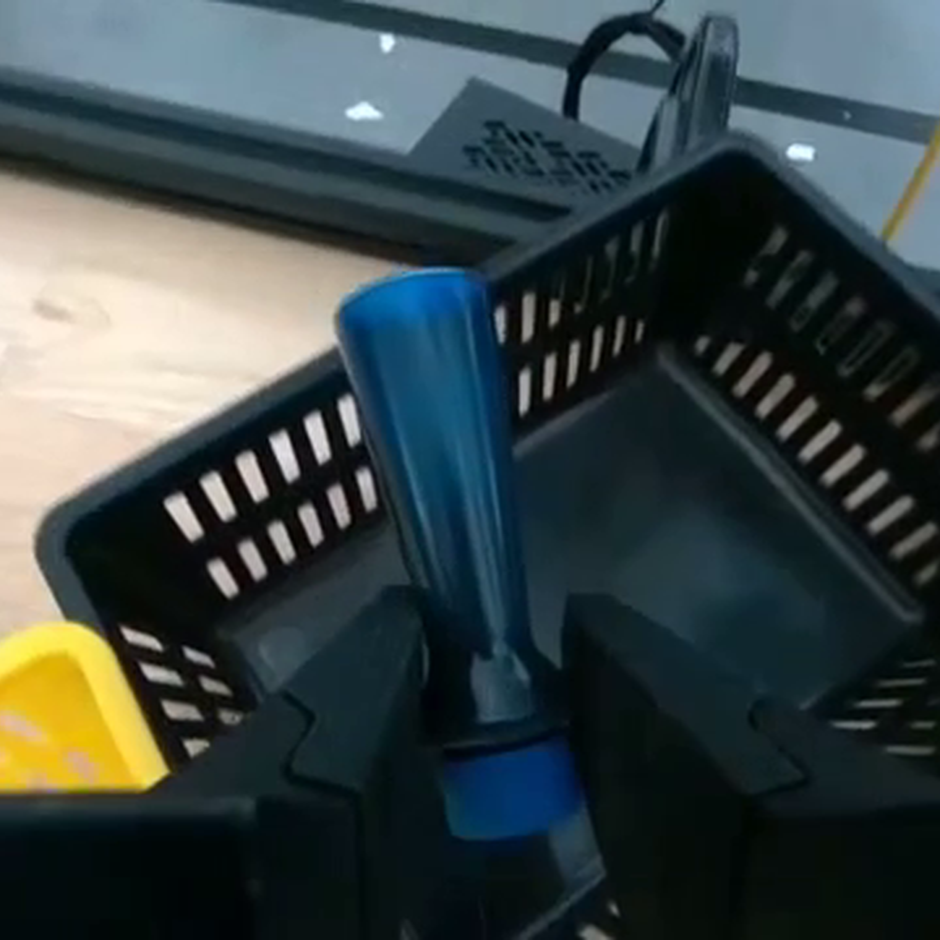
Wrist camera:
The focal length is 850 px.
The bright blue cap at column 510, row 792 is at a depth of 0.09 meters.
